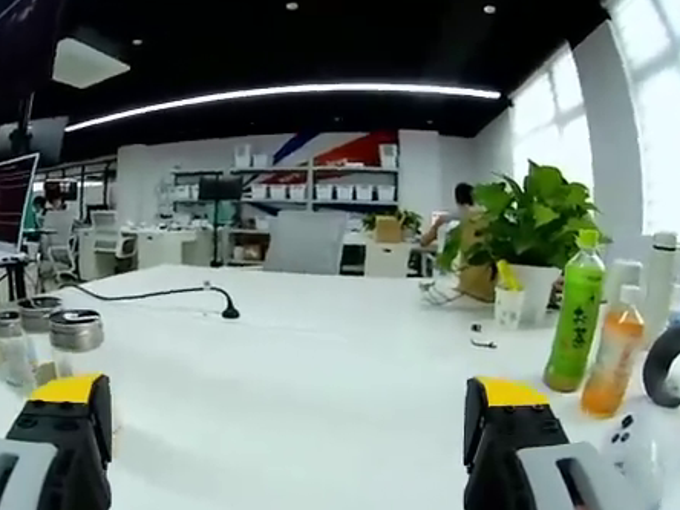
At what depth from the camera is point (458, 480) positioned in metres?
0.217

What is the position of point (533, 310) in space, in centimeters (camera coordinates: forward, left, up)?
(63.2, -44.3, -12.8)

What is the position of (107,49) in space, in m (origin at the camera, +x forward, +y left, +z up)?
(1.980, 2.101, 1.933)

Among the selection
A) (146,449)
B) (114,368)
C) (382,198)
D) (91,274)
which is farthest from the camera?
(382,198)

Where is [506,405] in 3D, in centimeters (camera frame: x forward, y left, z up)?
(8.9, -5.7, -5.0)

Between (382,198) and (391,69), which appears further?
(382,198)

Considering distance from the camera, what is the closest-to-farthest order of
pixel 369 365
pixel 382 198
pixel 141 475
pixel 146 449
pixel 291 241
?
pixel 141 475
pixel 146 449
pixel 369 365
pixel 291 241
pixel 382 198

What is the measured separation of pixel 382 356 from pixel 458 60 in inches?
145.29

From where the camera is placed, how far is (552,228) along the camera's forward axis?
588 mm

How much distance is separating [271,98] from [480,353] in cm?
474.8

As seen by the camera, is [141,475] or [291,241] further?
[291,241]

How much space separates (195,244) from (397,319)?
3.711 m

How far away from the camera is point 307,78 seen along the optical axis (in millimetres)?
3513

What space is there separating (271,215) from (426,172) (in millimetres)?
2653

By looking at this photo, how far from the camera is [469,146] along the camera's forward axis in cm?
506.8

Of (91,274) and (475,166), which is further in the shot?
(475,166)

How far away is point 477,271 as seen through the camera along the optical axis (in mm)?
897

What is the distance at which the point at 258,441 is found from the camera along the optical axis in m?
0.267

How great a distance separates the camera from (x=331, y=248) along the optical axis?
163.2 centimetres

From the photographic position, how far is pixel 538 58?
256.6 centimetres

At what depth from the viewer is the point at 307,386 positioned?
1.276ft

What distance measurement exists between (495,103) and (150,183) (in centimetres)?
575.2

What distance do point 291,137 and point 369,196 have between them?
1668 mm
